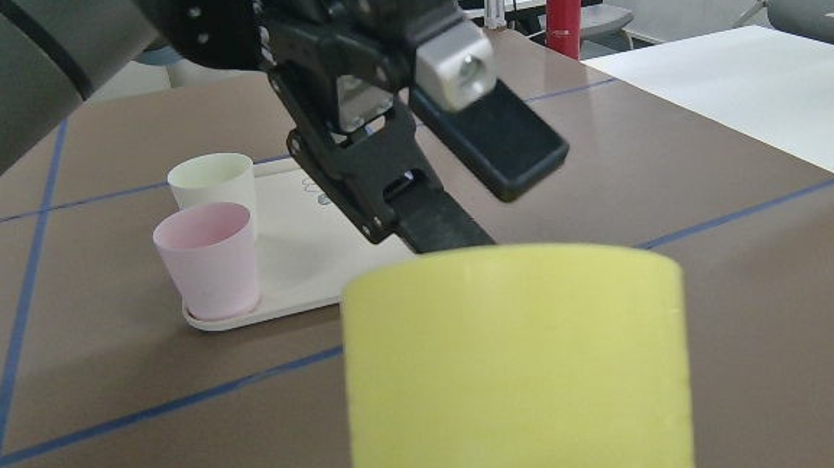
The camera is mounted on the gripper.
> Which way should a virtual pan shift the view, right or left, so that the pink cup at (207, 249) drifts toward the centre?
Left.
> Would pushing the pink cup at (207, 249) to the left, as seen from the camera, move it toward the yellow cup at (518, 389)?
No.
